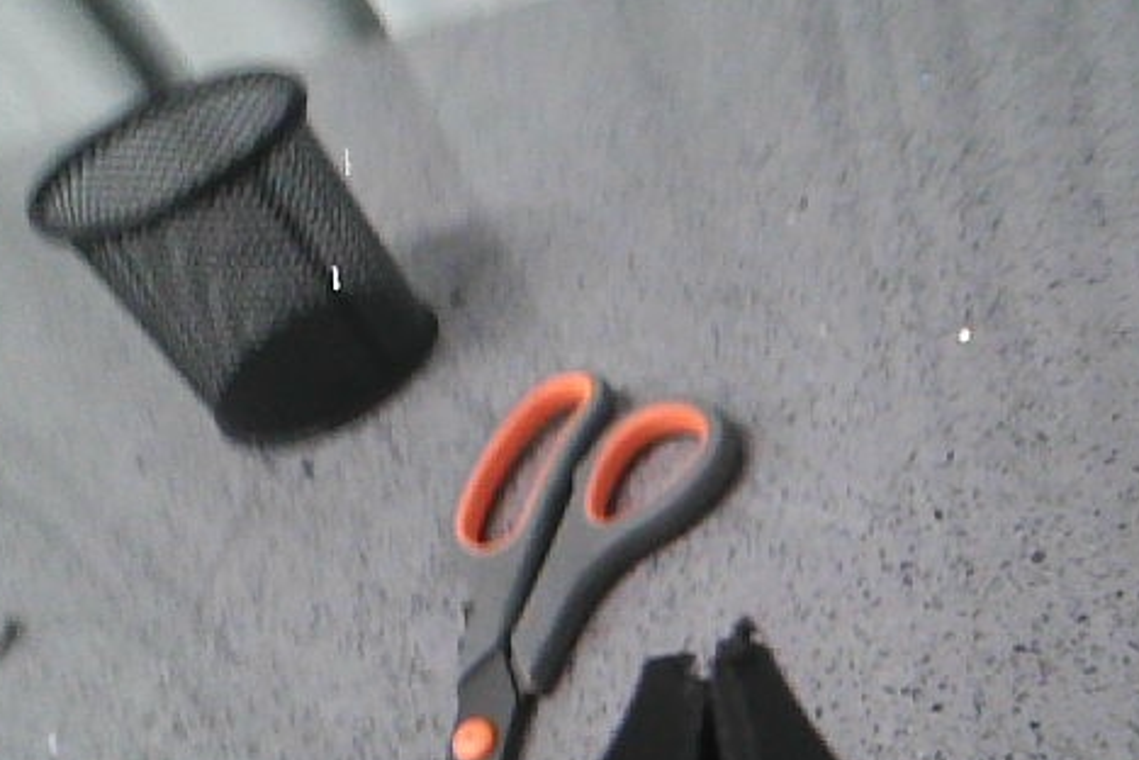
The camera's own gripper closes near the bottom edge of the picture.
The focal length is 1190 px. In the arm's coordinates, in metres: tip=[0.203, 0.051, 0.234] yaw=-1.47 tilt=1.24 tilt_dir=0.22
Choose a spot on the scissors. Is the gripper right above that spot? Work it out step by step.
Scissors: at (539, 576)
Spot straight below the gripper: below the picture
Offset right in the picture: about -0.086 m
Offset up in the picture: about 0.137 m
Picture right, in the arm's axes = (cos(yaw), sin(yaw)) = (cos(-1.47), sin(-1.47)) = (0.101, -0.995)
Picture up, in the arm's axes = (-sin(yaw), cos(yaw)) = (0.995, 0.101)
Move = offset right * picture right + offset up * picture up = -0.086 * (0.101, -0.995) + 0.137 * (0.995, 0.101) = (0.128, 0.099) m
Goal = tip + move = (0.203, 0.051) + (0.128, 0.099) = (0.331, 0.150) m
Length of the move = sqrt(0.128^2 + 0.099^2) = 0.162 m
Lined up (within 0.02 m)? 0.162 >= 0.02, so no
